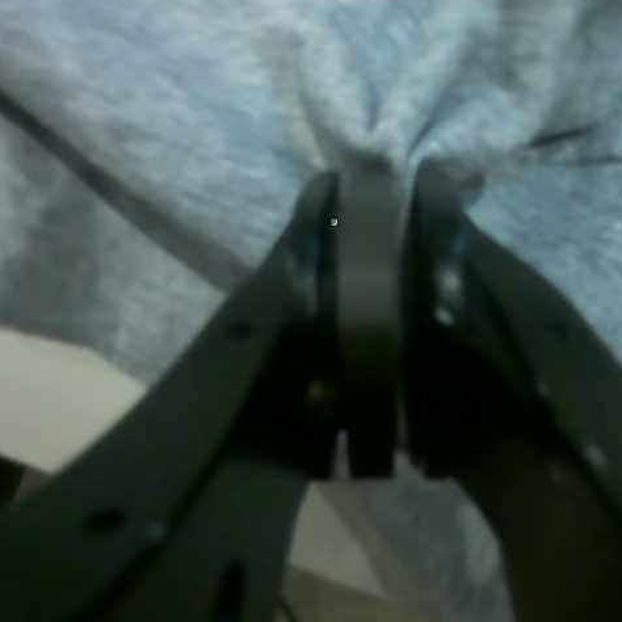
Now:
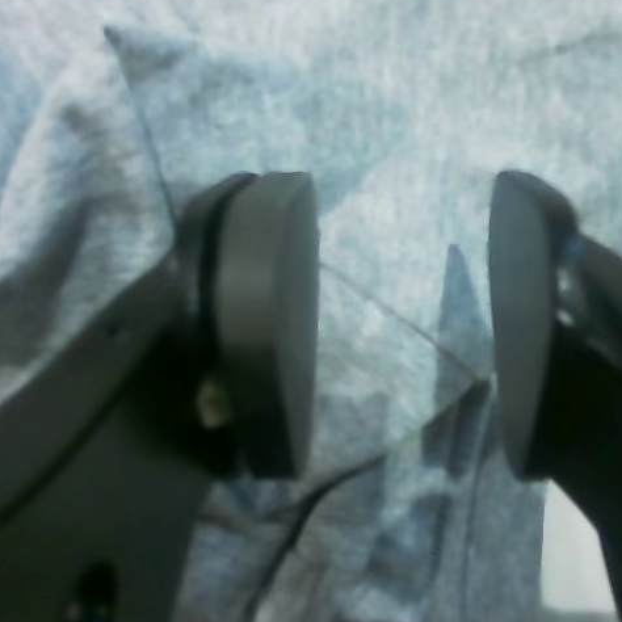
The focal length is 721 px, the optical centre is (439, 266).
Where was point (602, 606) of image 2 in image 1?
hidden
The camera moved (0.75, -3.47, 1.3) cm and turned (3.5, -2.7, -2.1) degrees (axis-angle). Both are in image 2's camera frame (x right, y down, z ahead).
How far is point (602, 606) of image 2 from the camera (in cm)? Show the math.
Match in image 1: hidden, so can't triangulate
Depth ~ 17.7 cm
